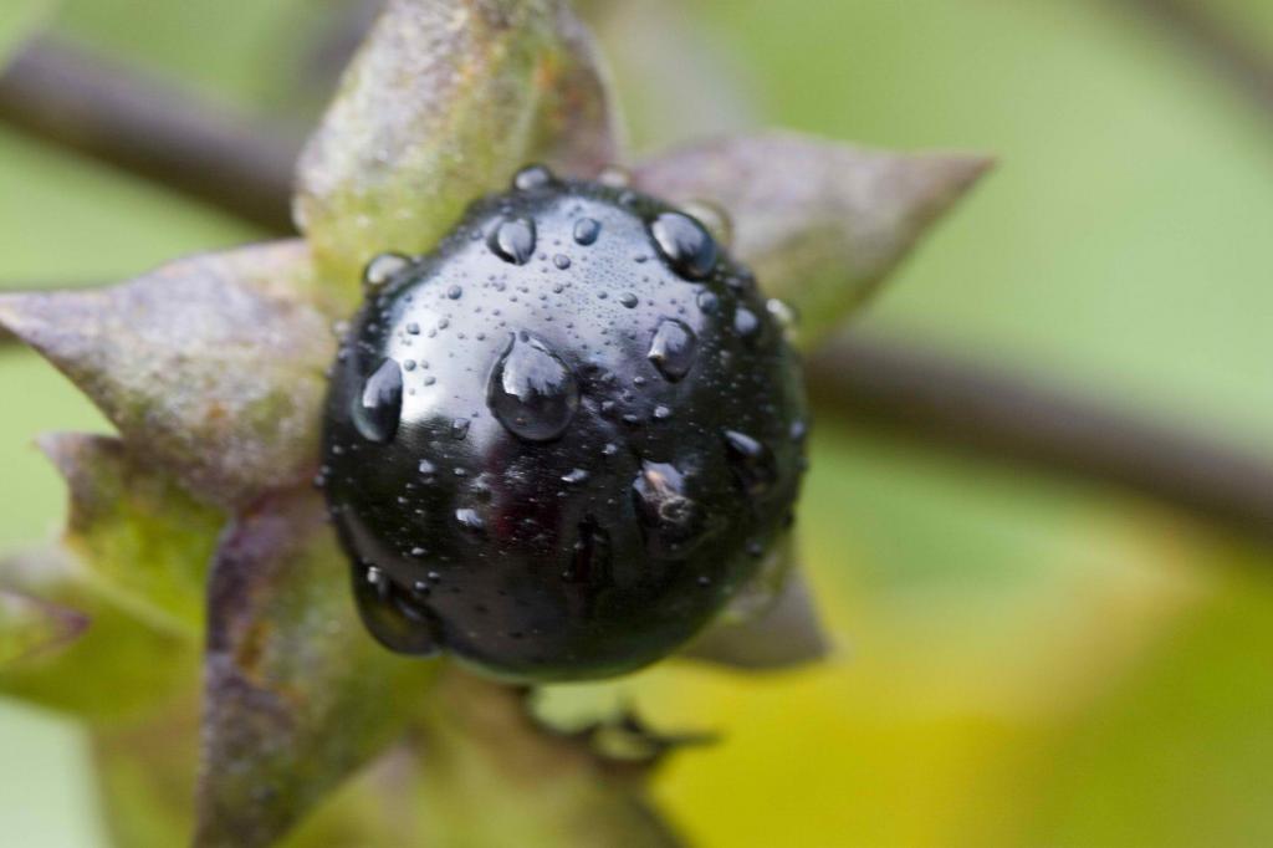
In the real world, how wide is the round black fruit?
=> ~1.4 centimetres.
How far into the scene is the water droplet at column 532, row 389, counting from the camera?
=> ~7.0 centimetres.
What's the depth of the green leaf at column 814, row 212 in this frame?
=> ~8.4 centimetres.
